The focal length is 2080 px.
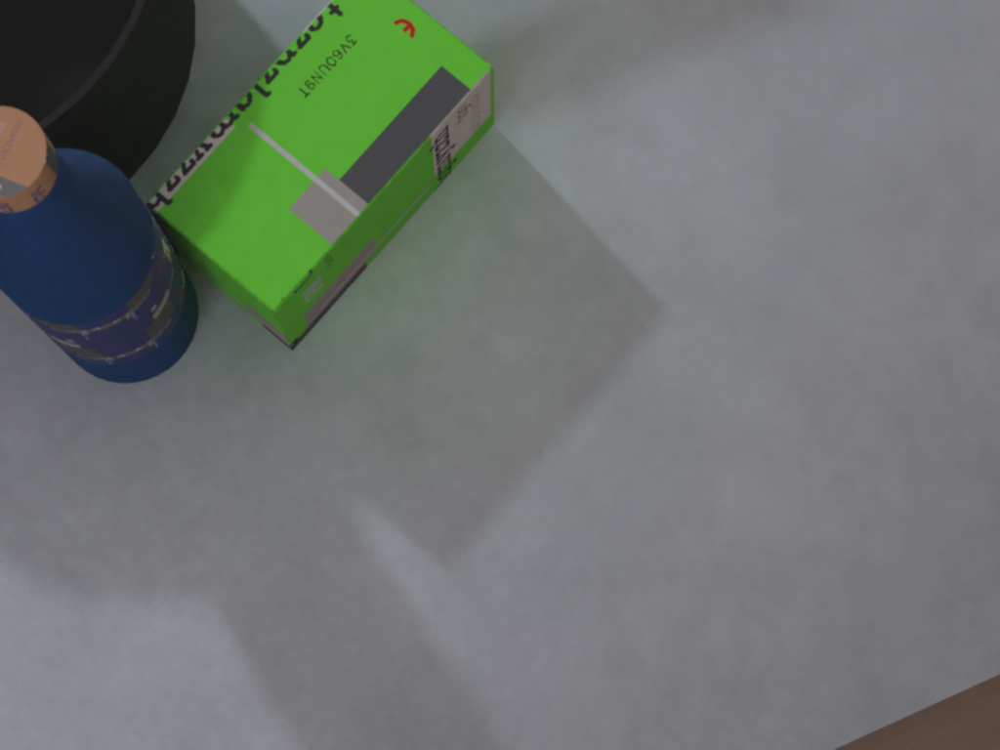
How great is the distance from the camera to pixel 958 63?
900mm

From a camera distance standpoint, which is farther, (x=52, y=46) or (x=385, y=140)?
(x=52, y=46)

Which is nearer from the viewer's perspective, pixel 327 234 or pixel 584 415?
pixel 327 234

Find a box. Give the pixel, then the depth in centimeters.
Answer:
[326,159], 81.4 centimeters

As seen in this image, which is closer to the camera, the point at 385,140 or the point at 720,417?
the point at 385,140

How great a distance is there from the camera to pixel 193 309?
2.837 ft

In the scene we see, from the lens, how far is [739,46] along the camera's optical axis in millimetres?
901

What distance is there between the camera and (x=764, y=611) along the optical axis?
0.85 m

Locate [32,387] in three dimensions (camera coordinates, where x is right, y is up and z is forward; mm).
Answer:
(-196, -5, 873)

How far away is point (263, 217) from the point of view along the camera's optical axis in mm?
810

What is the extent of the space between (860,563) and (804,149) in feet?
0.59

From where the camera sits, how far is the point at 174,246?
868 millimetres

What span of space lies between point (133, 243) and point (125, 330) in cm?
6.1

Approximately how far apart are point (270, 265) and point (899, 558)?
28.5cm

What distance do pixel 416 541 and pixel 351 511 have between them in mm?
30

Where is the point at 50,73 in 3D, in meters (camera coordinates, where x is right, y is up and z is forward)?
(-0.193, 0.129, 0.893)

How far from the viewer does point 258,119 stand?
0.82m

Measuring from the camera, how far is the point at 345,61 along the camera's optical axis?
82.2 centimetres
